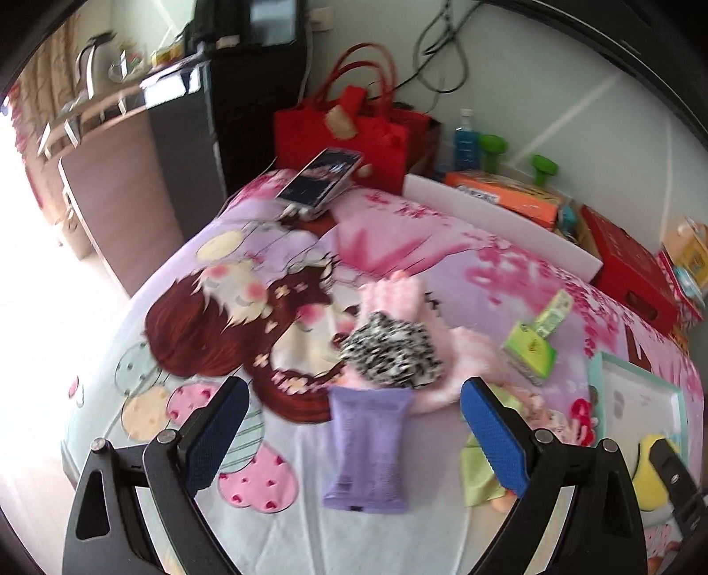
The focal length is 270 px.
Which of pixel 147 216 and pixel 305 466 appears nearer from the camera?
pixel 305 466

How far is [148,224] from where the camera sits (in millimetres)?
647

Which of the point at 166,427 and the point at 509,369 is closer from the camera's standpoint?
the point at 166,427

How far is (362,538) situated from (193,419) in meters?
0.168

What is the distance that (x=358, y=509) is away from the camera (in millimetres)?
164

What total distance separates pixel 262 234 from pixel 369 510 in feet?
1.072

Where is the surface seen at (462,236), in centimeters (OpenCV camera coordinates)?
(16.7, -10.4, 38.4)

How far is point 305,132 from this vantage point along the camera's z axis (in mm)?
461

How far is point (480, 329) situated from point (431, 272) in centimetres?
9.5

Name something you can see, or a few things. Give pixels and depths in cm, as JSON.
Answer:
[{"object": "fluffy pink fabric", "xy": [398, 291], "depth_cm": 26.1}, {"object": "cartoon-printed bed sheet", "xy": [176, 354], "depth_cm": 23.1}, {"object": "flat plastic-wrapped tissue pack", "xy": [367, 447], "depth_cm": 17.5}]

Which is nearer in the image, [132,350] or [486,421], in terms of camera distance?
[486,421]

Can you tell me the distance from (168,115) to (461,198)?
0.689m

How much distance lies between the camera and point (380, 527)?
6.11 inches

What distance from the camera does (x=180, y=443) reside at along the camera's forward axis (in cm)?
6.3

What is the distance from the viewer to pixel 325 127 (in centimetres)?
44.4

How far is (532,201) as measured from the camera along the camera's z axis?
1.223ft

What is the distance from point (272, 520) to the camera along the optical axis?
15.4 centimetres

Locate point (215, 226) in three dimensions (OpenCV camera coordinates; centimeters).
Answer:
(-20.0, -11.4, 34.9)
